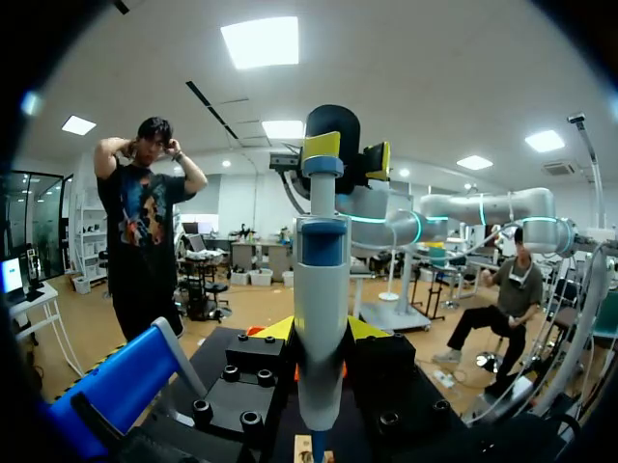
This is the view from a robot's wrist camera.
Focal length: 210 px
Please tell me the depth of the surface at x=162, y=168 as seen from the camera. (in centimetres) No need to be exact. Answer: Roughly 374 centimetres from the viewpoint.
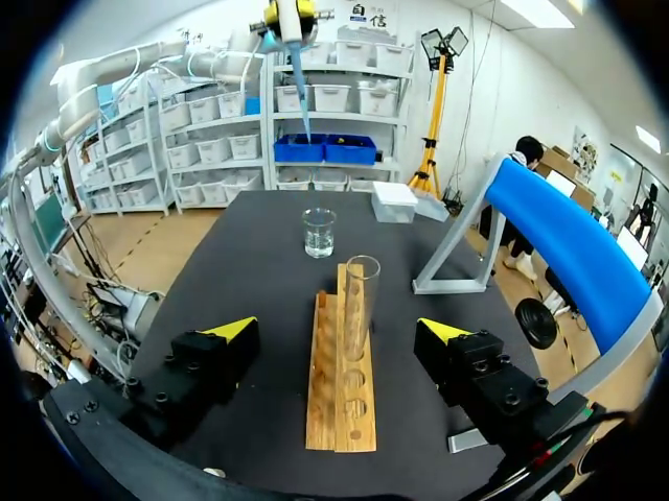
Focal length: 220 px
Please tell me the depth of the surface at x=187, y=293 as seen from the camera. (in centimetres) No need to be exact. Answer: Roughly 34 centimetres from the viewpoint.
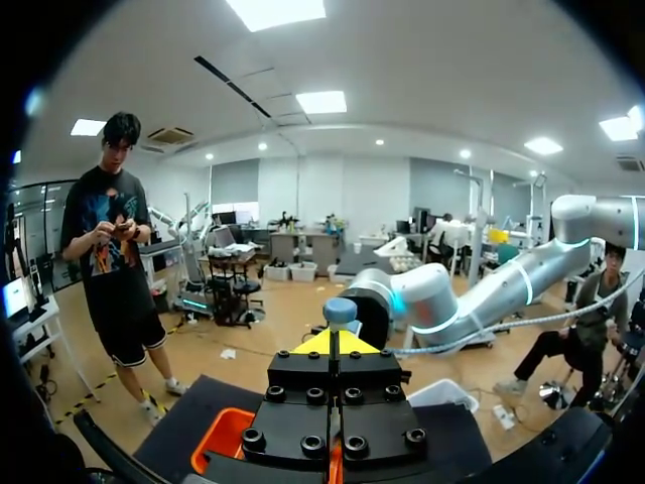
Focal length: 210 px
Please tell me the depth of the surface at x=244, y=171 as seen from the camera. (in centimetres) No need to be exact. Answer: Roughly 500 centimetres from the viewpoint.
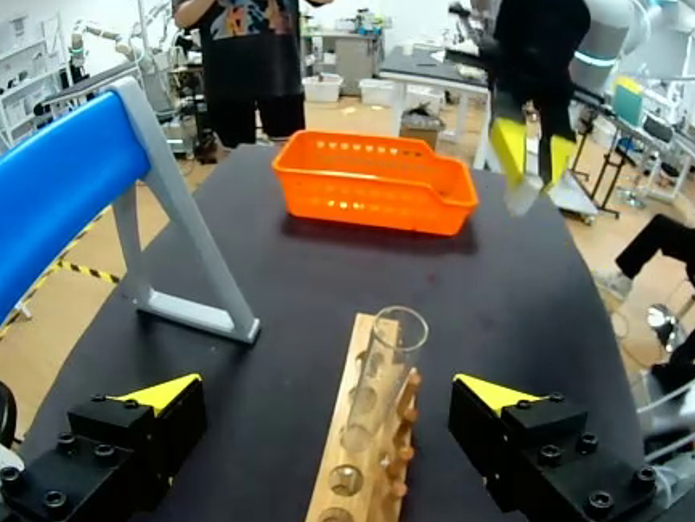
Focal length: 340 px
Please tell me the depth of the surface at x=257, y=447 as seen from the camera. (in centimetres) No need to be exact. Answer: Roughly 27 centimetres from the viewpoint.
